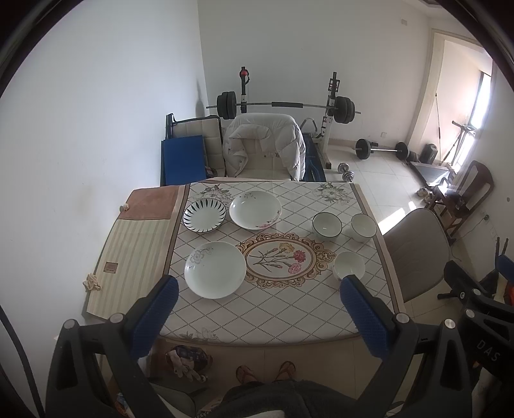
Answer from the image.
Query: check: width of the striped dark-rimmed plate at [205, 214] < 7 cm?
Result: no
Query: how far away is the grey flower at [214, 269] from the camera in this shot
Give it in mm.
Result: 594 mm
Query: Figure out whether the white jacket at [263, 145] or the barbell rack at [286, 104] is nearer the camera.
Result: the white jacket
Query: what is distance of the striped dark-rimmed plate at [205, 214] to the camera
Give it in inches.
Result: 29.3 in
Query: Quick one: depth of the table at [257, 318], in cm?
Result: 49.0 cm
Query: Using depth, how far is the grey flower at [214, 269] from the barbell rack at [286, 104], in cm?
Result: 186.4 cm
